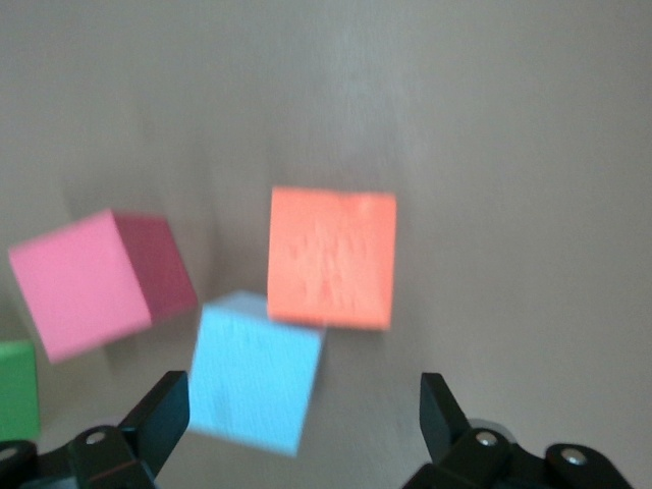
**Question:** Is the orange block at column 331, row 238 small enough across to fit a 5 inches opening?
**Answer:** yes

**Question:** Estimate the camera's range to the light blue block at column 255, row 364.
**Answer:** The light blue block at column 255, row 364 has a depth from the camera of 7.6 inches.

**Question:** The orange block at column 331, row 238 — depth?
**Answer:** From the lens, the orange block at column 331, row 238 is about 7.5 inches away.

